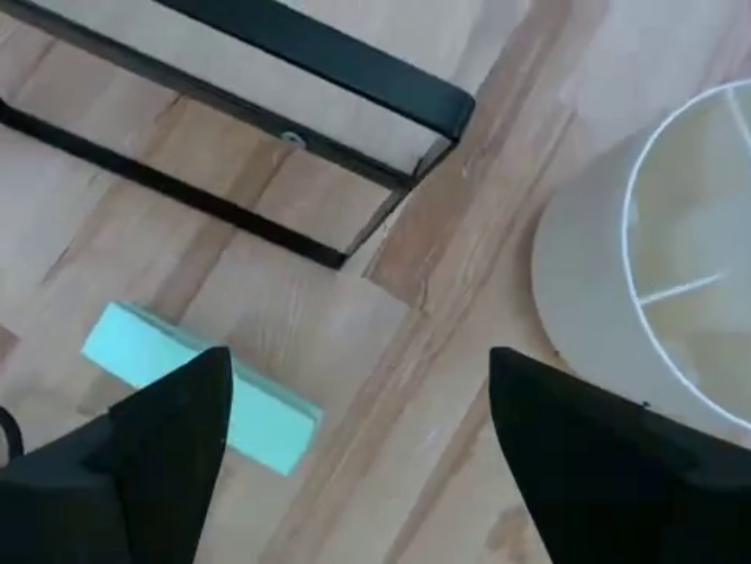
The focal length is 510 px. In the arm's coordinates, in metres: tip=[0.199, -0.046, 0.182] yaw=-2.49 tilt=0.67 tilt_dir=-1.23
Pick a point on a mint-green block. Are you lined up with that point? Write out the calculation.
Mint-green block: at (269, 423)
Where the gripper would land if lowered vertically: (278, 403)
Offset right in the image ≈ -0.002 m
Offset up in the image ≈ -0.008 m
Image right, in the arm's axes = (cos(yaw), sin(yaw)) = (cos(-2.49), sin(-2.49)) = (-0.795, -0.606)
Image up, in the arm's axes = (-sin(yaw), cos(yaw)) = (0.606, -0.795)
Move = offset right × image right + offset up × image up = -0.002 × (-0.795, -0.606) + (-0.008) × (0.606, -0.795) = (-0.003, 0.008) m
Goal = tip + move = (0.199, -0.046) + (-0.003, 0.008) = (0.196, -0.038) m
Distance to move = √((-0.003)² + 0.008²) = 0.009 m
Lined up (within 0.02 m)? 0.009 < 0.02, so yes
